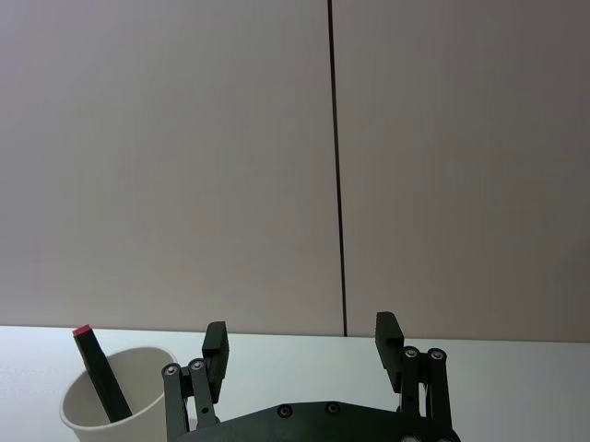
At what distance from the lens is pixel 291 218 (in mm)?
428

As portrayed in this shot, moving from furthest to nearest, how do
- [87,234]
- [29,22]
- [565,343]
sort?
[87,234]
[565,343]
[29,22]

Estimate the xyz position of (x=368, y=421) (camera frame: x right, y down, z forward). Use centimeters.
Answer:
(2.0, 5.4, 9.8)

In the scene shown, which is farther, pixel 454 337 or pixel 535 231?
pixel 454 337

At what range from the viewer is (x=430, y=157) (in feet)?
1.220

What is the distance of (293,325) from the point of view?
48.9 cm

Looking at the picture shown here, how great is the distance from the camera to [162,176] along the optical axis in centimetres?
43.5

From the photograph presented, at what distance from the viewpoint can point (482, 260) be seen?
0.406m

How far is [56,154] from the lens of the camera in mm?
449

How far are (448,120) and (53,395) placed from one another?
0.547 m

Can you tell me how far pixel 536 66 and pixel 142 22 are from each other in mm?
382

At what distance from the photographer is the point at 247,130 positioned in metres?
0.396

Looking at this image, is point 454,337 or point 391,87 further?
point 454,337

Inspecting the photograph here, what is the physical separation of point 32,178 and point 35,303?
21.2 centimetres

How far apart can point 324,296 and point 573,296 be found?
28.2 cm

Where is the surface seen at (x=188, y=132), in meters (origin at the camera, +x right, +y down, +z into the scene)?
(-0.119, -0.101, 0.408)

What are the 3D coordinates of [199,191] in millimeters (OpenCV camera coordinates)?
(-113, -35, 435)

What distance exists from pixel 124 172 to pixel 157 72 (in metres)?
0.129

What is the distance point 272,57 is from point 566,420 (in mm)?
459

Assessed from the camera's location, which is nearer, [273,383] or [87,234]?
[273,383]

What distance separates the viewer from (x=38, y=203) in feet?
1.586

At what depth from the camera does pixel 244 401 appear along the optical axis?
40.1 cm

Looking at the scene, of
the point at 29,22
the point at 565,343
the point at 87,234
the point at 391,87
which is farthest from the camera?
the point at 87,234
